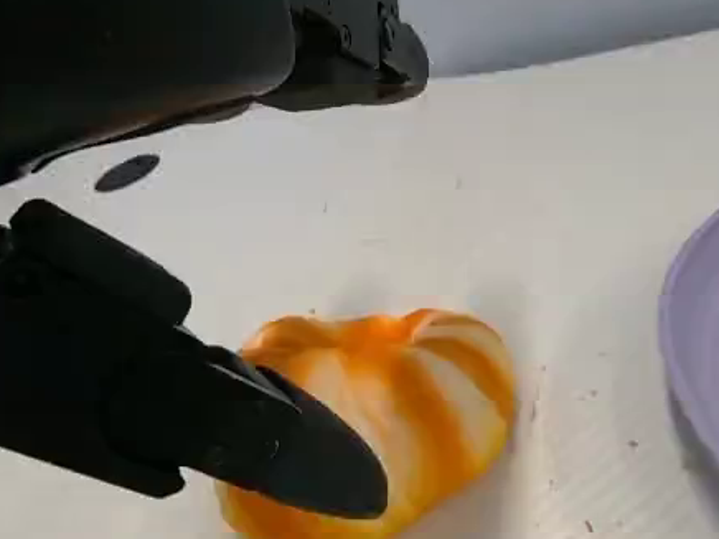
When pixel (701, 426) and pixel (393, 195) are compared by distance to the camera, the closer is pixel (701, 426).
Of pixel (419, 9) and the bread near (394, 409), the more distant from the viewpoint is pixel (419, 9).
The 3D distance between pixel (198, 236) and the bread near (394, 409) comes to 24.4 centimetres.
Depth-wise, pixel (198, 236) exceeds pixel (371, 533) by 20.8 centimetres.
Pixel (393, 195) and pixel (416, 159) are 4.0 centimetres apart.
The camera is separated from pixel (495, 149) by 37.9 centimetres.
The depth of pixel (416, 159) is 39.9 centimetres.
